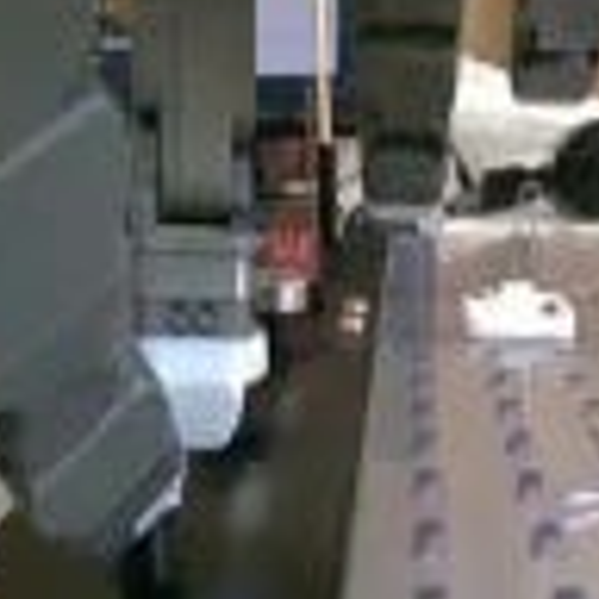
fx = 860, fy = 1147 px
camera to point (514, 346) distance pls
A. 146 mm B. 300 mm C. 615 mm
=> B.
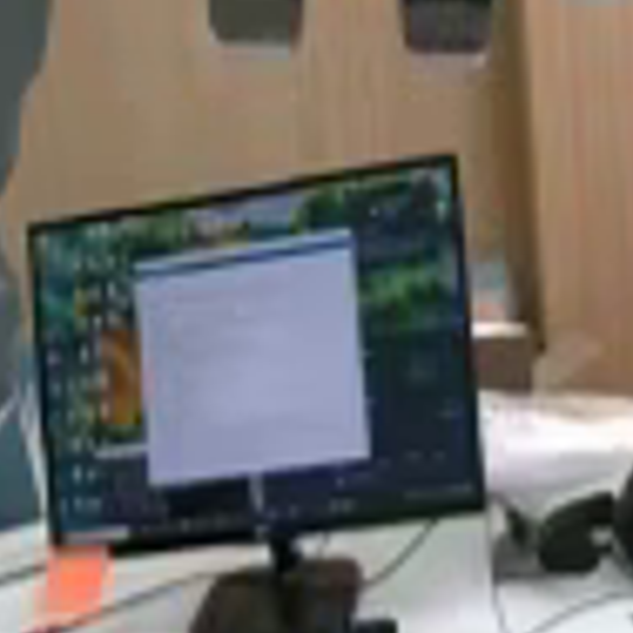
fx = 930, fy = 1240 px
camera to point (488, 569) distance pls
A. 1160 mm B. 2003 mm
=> A.
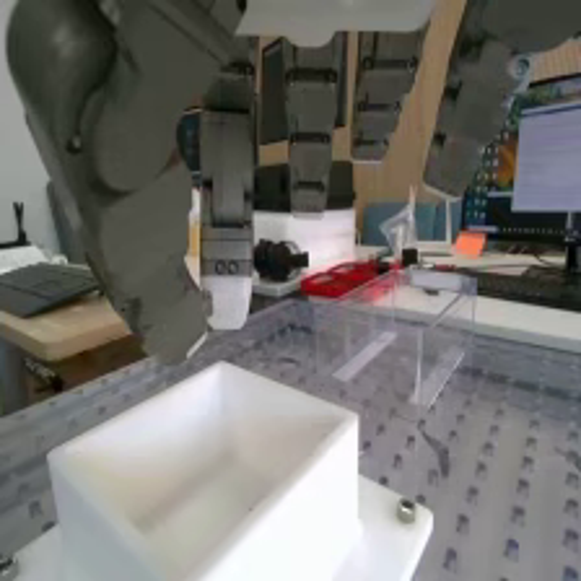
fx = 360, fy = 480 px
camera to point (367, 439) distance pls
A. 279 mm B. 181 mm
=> A.
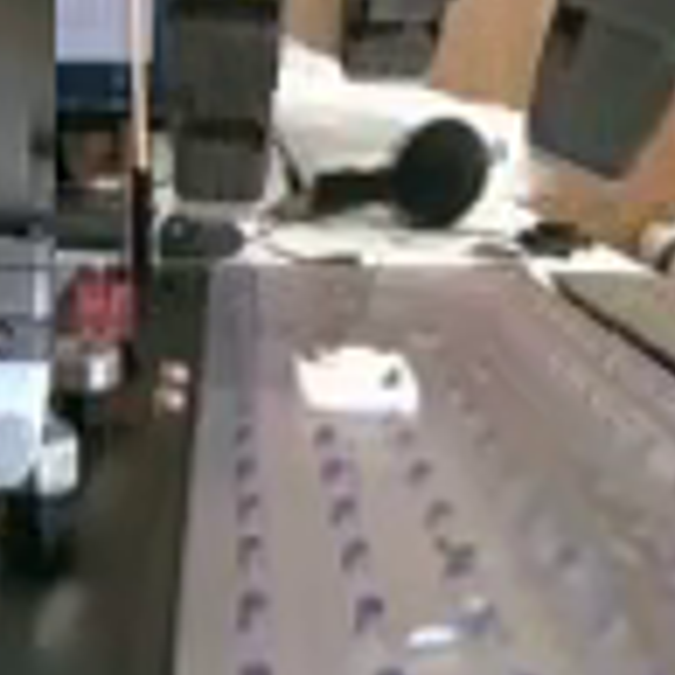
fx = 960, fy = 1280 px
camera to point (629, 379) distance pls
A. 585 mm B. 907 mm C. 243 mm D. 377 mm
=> D.
